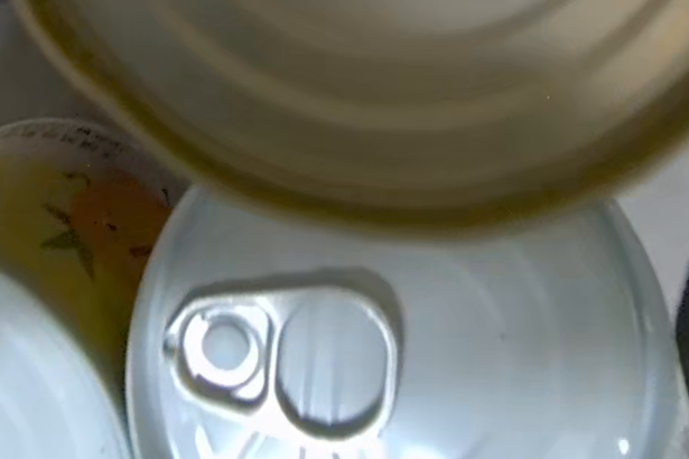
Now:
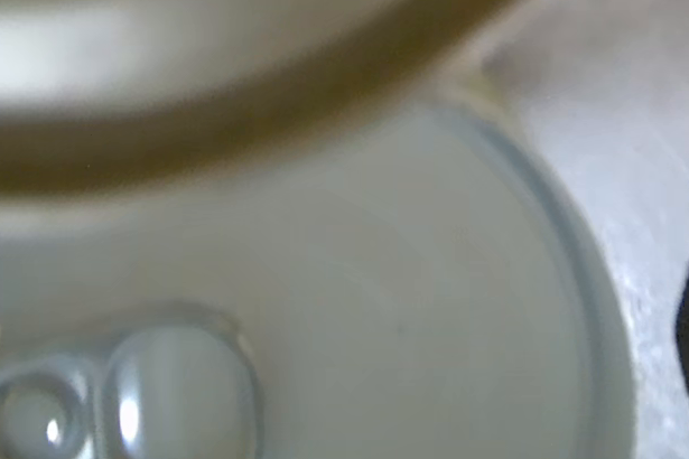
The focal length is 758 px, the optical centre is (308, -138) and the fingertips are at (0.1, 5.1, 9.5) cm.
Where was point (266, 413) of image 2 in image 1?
[397, 372]
